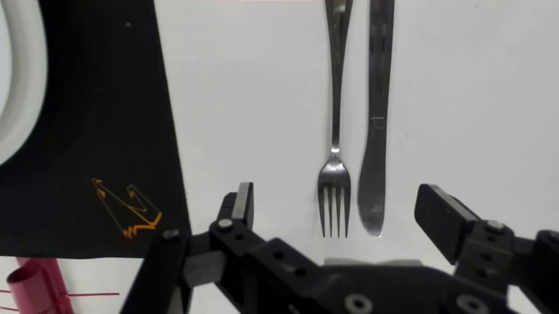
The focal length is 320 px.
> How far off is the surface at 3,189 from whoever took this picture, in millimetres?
Approx. 281 millimetres.
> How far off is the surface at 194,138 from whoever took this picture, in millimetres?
Approx. 254 millimetres.
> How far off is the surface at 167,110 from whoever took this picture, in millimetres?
Approx. 246 millimetres.
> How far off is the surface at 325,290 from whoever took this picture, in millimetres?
Approx. 79 millimetres.
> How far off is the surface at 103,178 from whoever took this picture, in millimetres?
Approx. 271 millimetres.
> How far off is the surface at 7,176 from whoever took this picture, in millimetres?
Approx. 276 millimetres.
